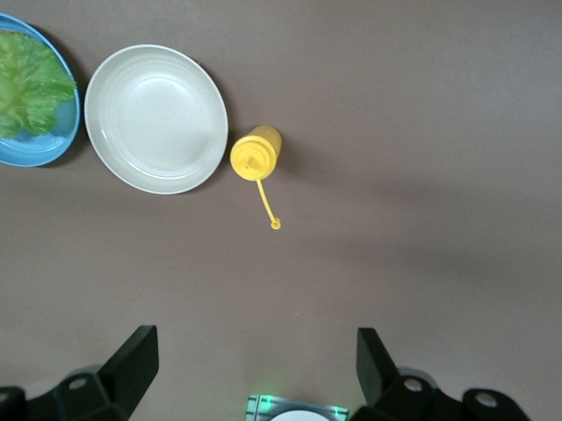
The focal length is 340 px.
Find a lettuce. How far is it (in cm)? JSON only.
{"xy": [36, 83], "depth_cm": 44.7}
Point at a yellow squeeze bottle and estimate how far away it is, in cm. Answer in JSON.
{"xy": [255, 153], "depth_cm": 34.3}
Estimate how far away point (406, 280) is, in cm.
55.0
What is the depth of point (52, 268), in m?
0.583
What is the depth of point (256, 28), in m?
0.438
